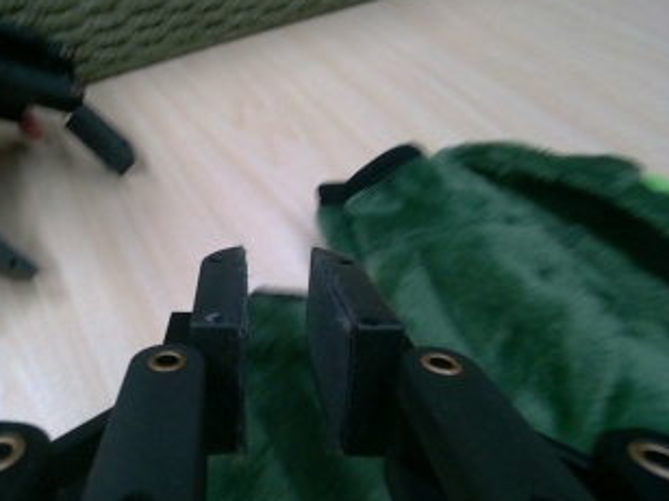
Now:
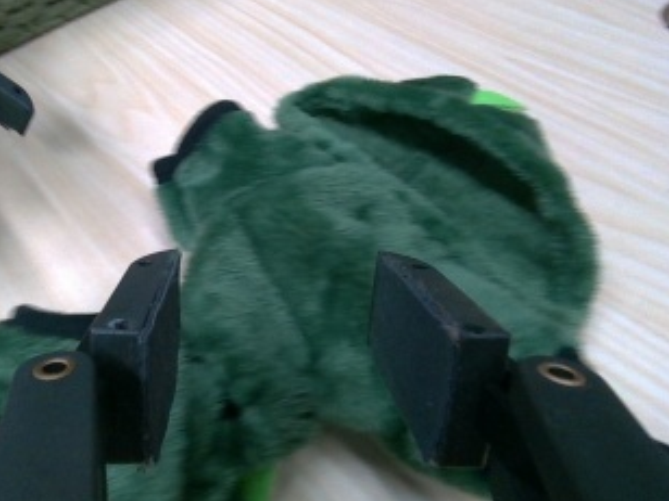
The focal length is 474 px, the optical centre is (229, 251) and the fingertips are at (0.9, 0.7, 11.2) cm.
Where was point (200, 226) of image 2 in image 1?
[374, 256]
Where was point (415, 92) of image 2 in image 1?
[595, 169]
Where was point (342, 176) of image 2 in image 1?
[527, 236]
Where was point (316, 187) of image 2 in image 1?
[503, 242]
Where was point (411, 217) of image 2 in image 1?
[590, 288]
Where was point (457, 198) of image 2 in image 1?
[615, 275]
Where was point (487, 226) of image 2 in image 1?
[657, 309]
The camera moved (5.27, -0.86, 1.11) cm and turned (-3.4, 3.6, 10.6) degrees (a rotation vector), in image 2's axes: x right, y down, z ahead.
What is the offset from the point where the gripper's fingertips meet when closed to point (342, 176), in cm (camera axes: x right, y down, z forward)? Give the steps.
Same point in image 1: (527, 236)
Lens distortion: small
Corrected for the turn = (527, 236) rotated by (3.4, -3.6, -10.6) degrees = (479, 159)
Disparity in x = 479 − 342 = 137 px
Pixels from centre = 479 − 229 = 250 px
Depth = (focal length × move right − pixels from centre × move ahead) ÷ disparity = (474 × 5.27 − 250 × 1.11) ÷ 137 = (2497.98 − 277.5) ÷ 137 = 2220.48 ÷ 137 = 16.2 cm
Right of the camera = (x − centre x) × depth ÷ focal length = (342 − 229) × 16.2 ÷ 474 = 3.9 cm
Down from the camera = (y − centre y) × depth ÷ focal length = (176 − 251) × 16.2 ÷ 474 = -2.6 cm
Offset = (right, down, depth) − fingertips = (3.9, -2.6, 16.2) − (0.9, 0.7, 11.2) = (3.0, -3.3, 5.0) cm
Between the fingers? no
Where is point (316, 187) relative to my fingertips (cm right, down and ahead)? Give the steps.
Same point in image 1: (503, 242)
Lens distortion: small
Corrected for the turn = (503, 242) rotated by (3.4, -3.6, -10.6) degrees = (458, 168)
Disparity in x = 458 − 316 = 142 px
Pixels from centre = 458 − 229 = 229 px
Depth = (focal length × move right − pixels from centre × move ahead) ÷ disparity = (474 × 5.27 − 229 × 1.11) ÷ 142 = (2497.98 − 254.19) ÷ 142 = 2243.79 ÷ 142 = 15.8 cm
Right of the camera = (x − centre x) × depth ÷ focal length = (316 − 229) × 15.8 ÷ 474 = 2.9 cm
Down from the camera = (y − centre y) × depth ÷ focal length = (187 − 251) × 15.8 ÷ 474 = -2.1 cm
Offset = (right, down, depth) − fingertips = (2.9, -2.1, 15.8) − (0.9, 0.7, 11.2) = (2.0, -2.8, 4.6) cm
Between the fingers? no
